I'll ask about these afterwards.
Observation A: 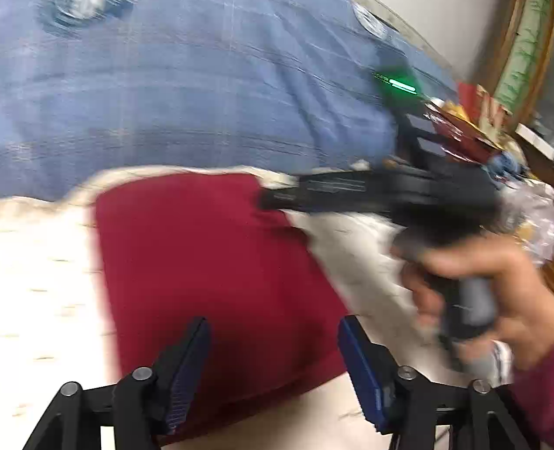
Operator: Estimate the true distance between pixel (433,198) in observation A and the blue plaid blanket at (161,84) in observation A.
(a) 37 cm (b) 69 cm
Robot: (a)
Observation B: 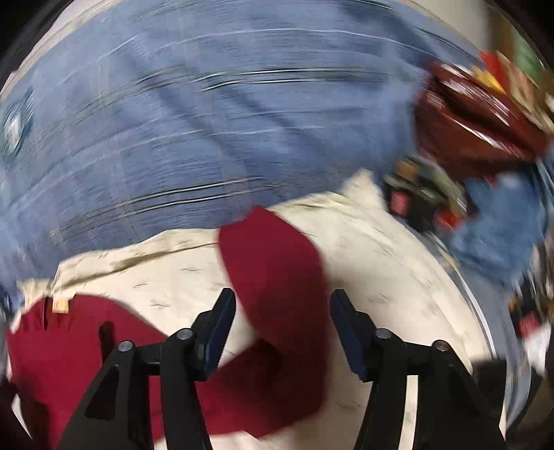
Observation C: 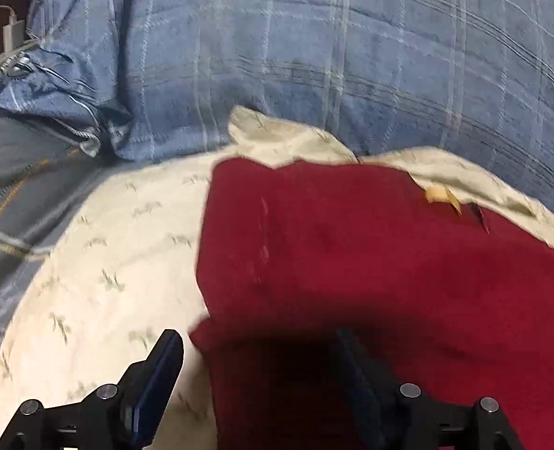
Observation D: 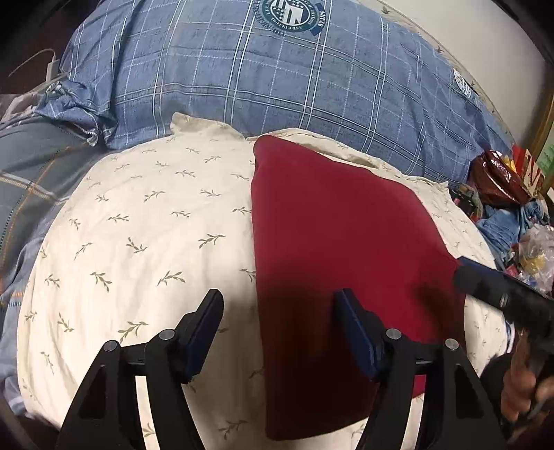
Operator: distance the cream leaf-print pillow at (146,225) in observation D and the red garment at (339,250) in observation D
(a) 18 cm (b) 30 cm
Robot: (a)
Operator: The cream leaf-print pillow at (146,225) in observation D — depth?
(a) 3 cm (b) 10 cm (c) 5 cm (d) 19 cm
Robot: (d)
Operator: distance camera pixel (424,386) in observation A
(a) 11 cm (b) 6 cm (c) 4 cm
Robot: (b)
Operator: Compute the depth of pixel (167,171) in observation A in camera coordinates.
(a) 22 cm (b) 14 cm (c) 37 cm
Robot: (c)
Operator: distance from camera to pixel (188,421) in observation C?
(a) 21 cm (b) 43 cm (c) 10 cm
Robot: (c)
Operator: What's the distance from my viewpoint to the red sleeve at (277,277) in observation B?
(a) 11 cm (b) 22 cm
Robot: (b)
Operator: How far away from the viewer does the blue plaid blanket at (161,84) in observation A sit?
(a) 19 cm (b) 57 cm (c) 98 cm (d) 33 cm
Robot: (d)
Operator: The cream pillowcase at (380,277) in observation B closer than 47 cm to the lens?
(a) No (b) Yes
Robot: (b)
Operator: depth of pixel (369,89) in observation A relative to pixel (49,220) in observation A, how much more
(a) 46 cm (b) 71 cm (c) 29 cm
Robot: (c)
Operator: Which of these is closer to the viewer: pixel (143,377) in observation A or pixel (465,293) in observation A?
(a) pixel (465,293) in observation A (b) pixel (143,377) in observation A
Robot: (b)
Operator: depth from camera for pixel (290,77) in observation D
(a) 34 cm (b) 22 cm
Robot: (a)
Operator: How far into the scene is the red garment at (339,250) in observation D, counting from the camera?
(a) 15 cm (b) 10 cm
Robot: (a)
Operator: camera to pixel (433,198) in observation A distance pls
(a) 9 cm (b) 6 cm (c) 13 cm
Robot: (c)
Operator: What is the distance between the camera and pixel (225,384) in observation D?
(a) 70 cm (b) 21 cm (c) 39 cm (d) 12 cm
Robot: (d)
